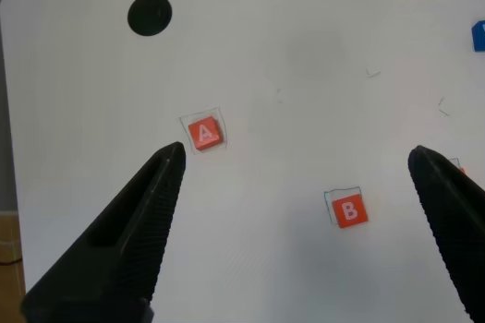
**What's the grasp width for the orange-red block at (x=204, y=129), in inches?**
roughly 1.3 in

